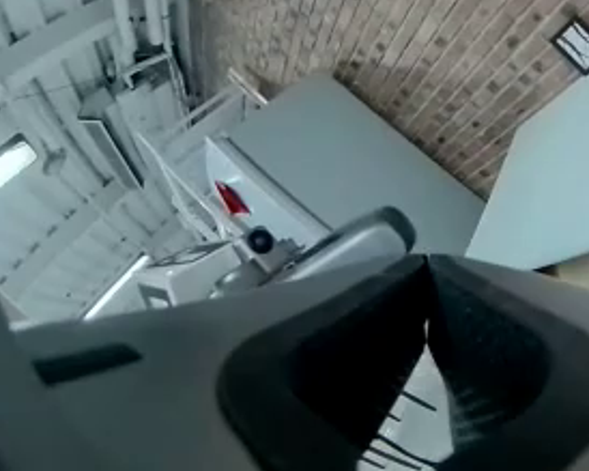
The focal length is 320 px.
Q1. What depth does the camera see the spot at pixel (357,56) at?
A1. Looks like 115.8cm.

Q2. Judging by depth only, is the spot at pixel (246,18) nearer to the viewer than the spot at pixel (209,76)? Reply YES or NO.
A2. YES

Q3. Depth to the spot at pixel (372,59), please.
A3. Roughly 111.1cm from the viewpoint.

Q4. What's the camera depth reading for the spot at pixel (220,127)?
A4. Around 189.5cm.

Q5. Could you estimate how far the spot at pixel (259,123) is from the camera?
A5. 115.6cm or so.

